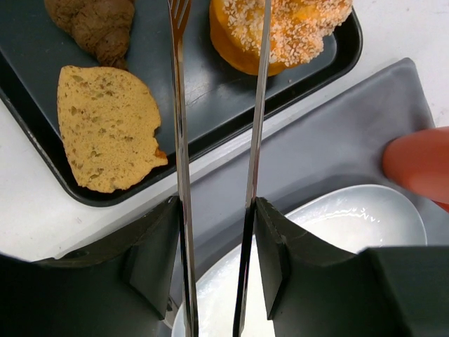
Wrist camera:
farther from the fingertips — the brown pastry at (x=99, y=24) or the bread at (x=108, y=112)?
The brown pastry

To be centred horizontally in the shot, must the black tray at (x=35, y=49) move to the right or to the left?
Right

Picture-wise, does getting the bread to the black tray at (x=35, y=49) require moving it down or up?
Up

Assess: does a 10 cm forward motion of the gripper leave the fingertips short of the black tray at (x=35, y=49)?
Yes

